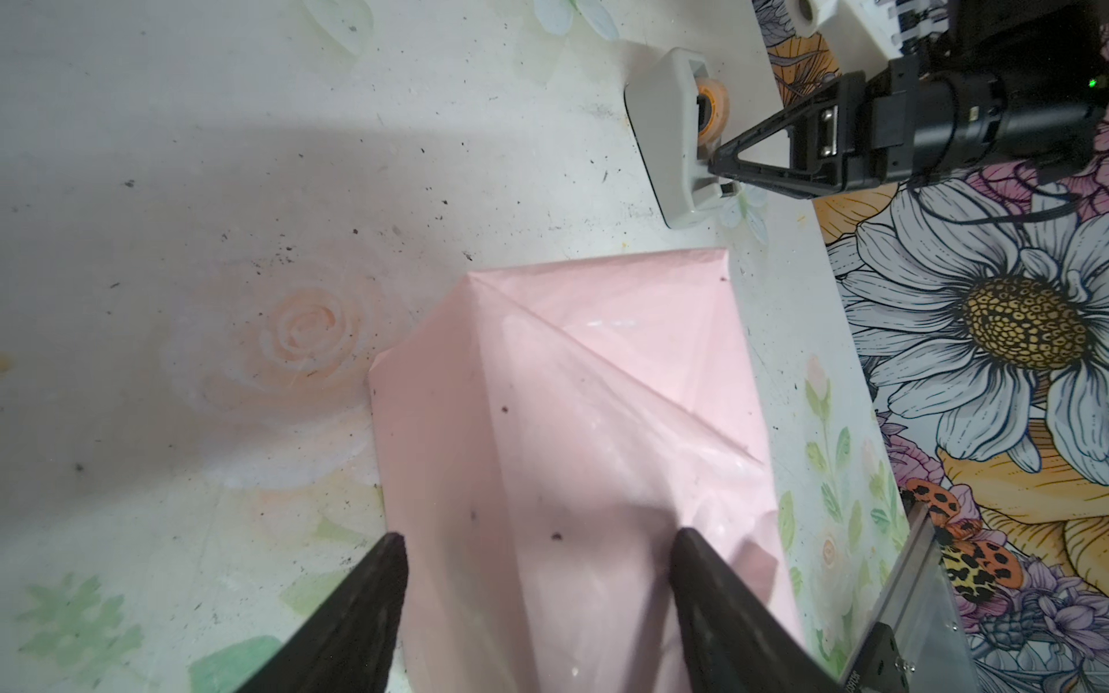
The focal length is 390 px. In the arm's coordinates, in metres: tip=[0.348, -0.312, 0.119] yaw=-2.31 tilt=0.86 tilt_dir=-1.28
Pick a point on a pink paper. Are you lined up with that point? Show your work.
Pink paper: pixel (599, 391)
Where the gripper would land if lowered straight down: (537, 559)
Offset right in the image ≈ 0.002 m
Offset up in the image ≈ 0.036 m
Image right, in the arm's axes = (cos(yaw), sin(yaw)) = (cos(-2.31), sin(-2.31)) = (-0.674, -0.739)
Image up, in the arm's axes = (-sin(yaw), cos(yaw)) = (0.739, -0.674)
Move = offset right * image right + offset up * image up = 0.002 * (-0.674, -0.739) + 0.036 * (0.739, -0.674) = (0.025, -0.026) m
New position = tip + move = (0.348, -0.312) + (0.025, -0.026) = (0.373, -0.338) m
Distance to move = sqrt(0.025^2 + (-0.026)^2) = 0.036 m
Lined up (within 0.02 m)? 0.036 >= 0.02, so no
